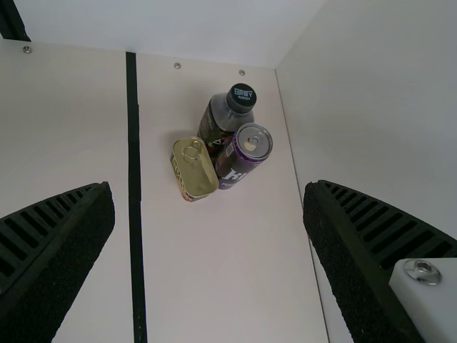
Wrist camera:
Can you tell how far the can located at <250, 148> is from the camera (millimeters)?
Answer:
380
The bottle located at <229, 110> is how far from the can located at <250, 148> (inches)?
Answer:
2.6
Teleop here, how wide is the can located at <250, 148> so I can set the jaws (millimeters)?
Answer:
49
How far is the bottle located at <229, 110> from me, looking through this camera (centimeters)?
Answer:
40.0
